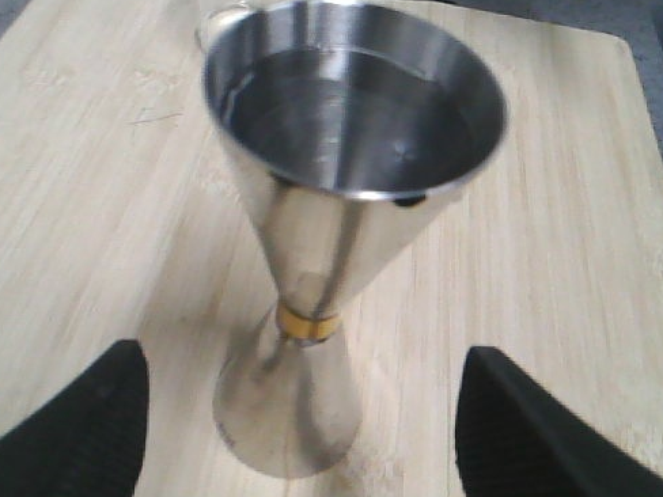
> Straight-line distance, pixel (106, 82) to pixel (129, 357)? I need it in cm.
18.4
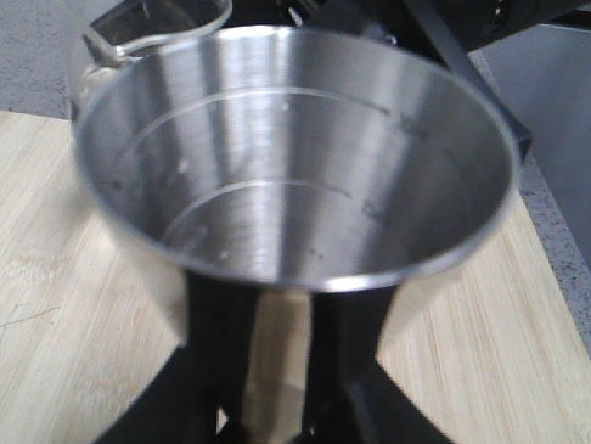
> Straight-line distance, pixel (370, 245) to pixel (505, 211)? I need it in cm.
4.1
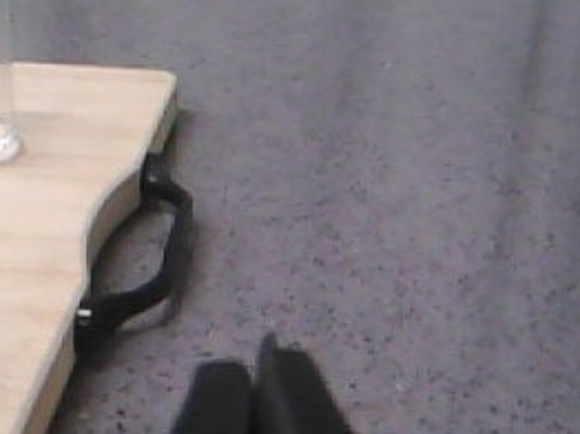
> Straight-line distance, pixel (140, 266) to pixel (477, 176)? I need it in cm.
14.5
